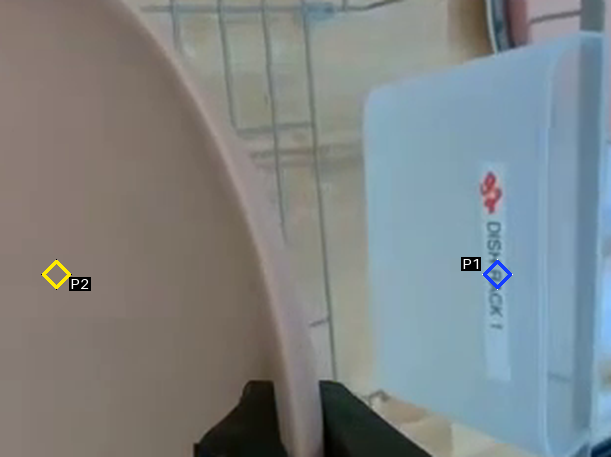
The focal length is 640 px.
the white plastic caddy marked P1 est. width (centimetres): 13
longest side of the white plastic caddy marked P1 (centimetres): 20
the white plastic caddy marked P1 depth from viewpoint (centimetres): 34
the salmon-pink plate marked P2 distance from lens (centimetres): 15
